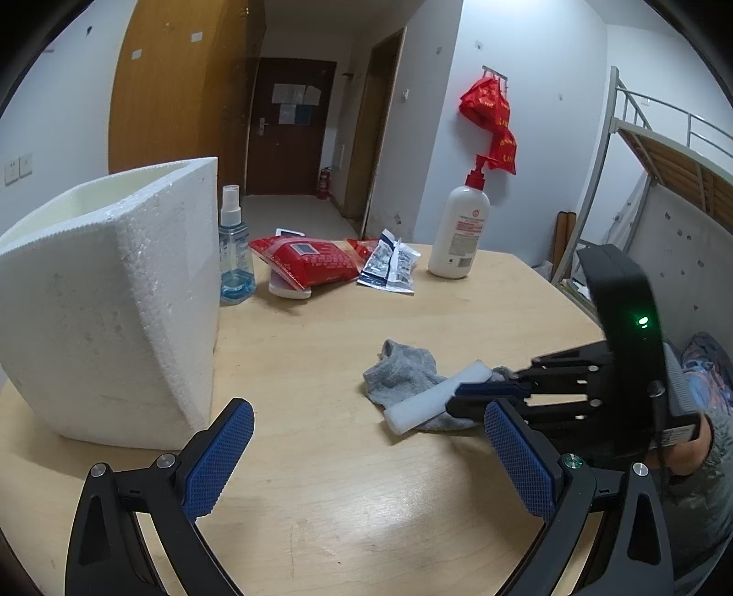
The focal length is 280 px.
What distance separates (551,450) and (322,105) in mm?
4166

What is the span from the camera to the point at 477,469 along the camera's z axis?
180mm

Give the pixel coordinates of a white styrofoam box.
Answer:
(114, 321)

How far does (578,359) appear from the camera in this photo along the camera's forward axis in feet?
0.54

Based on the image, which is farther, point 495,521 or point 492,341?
point 492,341

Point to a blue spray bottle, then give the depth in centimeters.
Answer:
(233,256), 27.1 centimeters

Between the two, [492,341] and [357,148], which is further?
[357,148]

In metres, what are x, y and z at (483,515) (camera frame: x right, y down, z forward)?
(0.080, 0.136, 0.148)

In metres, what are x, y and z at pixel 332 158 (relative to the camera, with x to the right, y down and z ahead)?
(-0.504, -2.249, 3.483)

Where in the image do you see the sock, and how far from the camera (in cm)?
(403,372), 23.2 cm

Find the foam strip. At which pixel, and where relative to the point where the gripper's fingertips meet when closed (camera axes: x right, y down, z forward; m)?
[422, 404], offset (0.041, 0.029, 0.072)

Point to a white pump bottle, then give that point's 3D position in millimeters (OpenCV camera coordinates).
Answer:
[458,229], at (130, -130, 377)

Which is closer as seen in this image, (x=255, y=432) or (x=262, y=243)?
(x=255, y=432)

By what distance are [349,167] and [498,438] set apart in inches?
122.19

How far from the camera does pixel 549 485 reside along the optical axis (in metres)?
0.06

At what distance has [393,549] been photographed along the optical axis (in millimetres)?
128

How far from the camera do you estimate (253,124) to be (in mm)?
2855

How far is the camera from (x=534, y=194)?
169.2 cm

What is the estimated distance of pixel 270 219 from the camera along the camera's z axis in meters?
2.70

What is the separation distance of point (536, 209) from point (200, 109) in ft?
7.59

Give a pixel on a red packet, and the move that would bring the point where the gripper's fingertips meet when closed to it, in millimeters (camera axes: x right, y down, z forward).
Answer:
(307, 266), offset (-63, -90, 155)

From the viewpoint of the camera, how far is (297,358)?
24.7cm

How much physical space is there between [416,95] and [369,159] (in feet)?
3.95
